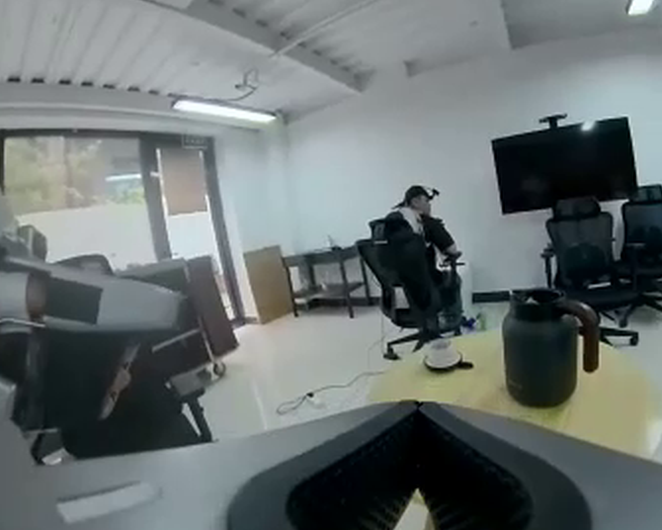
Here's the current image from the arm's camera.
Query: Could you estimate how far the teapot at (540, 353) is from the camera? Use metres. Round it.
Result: Roughly 0.4 meters
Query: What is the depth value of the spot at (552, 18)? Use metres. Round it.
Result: Roughly 1.8 meters
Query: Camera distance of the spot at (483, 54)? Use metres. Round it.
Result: Roughly 2.5 meters
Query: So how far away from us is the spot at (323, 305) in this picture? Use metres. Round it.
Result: Roughly 4.5 meters
